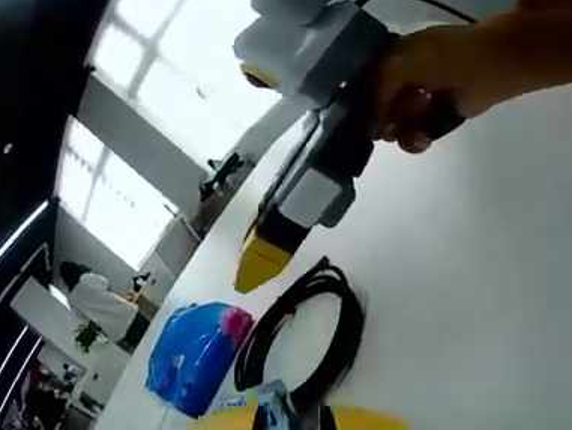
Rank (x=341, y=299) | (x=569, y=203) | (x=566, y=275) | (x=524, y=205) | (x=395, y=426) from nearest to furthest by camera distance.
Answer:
(x=395, y=426) → (x=566, y=275) → (x=569, y=203) → (x=524, y=205) → (x=341, y=299)

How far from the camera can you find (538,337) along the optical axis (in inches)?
3.96

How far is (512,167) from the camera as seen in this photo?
0.619 ft

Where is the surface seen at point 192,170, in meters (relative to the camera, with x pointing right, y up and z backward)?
(-0.832, 0.409, -2.766)

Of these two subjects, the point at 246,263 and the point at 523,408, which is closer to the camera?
the point at 523,408

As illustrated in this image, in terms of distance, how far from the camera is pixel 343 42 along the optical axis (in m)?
0.140

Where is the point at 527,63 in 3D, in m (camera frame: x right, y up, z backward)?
(0.119, 0.082, -0.113)

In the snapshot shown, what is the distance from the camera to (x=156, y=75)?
236.0 centimetres

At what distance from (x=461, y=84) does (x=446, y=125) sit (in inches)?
1.05

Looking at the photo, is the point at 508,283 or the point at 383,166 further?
the point at 383,166

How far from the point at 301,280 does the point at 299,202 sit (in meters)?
0.153

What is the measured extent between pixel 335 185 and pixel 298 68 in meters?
0.062

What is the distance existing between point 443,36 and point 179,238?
252.0 centimetres

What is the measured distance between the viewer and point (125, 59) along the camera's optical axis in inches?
91.18

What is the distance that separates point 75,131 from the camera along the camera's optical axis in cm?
292.9

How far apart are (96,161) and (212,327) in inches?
139.41

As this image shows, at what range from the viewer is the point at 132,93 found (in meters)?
2.521

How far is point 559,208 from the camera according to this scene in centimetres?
13.3

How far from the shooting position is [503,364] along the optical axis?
10.7 centimetres

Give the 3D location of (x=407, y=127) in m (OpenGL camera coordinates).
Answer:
(0.067, 0.051, -0.165)

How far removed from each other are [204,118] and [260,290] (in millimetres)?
2387

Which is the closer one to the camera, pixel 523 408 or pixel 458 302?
pixel 523 408

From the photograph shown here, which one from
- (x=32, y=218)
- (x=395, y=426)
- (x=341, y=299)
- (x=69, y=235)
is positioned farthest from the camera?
(x=69, y=235)
